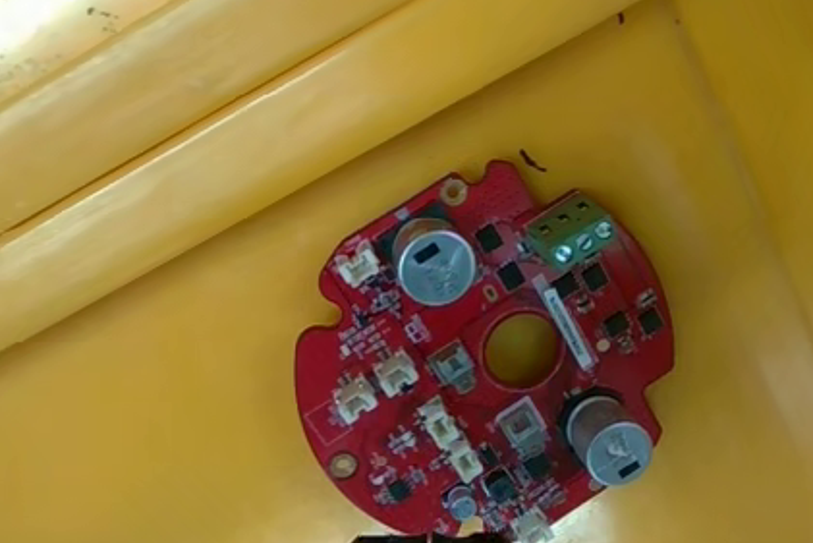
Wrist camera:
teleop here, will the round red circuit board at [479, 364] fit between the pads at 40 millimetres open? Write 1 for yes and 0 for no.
0

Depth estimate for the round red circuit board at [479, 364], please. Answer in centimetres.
About 17.8 centimetres.

